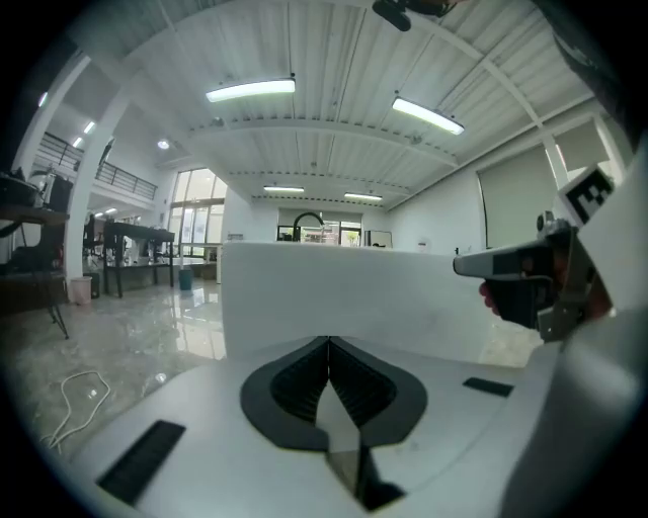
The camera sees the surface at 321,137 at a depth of 259 cm.
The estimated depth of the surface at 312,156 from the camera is 324 cm.
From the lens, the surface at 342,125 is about 219 cm away.
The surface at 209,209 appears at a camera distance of 523 cm.
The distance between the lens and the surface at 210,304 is 154 cm.
